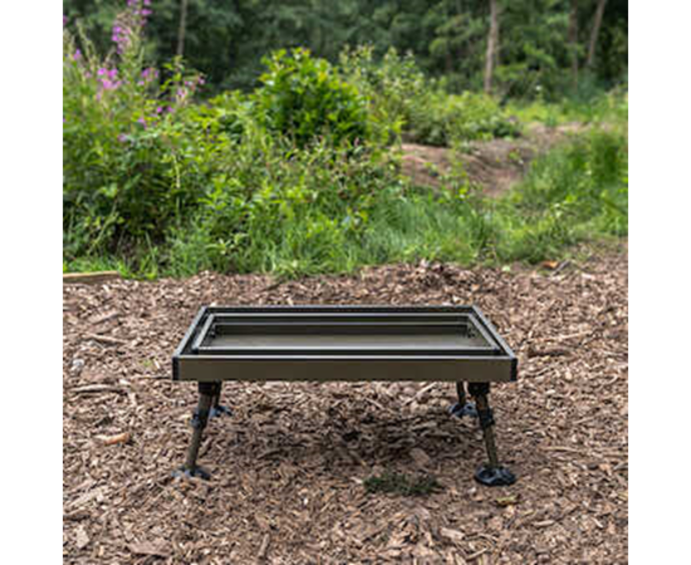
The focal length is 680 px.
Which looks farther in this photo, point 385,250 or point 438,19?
point 438,19

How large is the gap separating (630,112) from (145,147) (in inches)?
125

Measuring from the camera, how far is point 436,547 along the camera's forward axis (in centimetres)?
219

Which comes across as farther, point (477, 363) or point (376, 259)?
point (376, 259)

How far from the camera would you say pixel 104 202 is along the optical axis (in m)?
4.92

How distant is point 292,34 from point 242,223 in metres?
17.1

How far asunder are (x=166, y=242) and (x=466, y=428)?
9.24ft

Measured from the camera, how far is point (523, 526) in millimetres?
2289

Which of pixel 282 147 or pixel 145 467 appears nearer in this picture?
pixel 145 467

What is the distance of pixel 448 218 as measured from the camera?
5.15 metres

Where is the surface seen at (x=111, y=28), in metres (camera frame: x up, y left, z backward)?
(6.11, 5.63, -16.44)

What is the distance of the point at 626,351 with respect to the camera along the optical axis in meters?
3.69

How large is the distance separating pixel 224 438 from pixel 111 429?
1.66 ft

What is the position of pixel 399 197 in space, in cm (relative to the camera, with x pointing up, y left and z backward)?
(66, -42, -531)

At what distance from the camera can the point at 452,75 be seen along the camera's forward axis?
736 inches

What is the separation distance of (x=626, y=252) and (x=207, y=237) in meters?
3.11

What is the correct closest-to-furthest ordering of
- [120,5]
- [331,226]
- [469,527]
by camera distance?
[469,527], [331,226], [120,5]

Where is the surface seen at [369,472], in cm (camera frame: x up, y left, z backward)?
(-72, -9, -257)

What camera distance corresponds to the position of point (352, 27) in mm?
20766

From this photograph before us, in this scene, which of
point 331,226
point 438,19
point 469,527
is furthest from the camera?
point 438,19

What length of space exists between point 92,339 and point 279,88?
290 cm

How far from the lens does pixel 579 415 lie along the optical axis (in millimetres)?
3051

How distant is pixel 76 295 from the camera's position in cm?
420
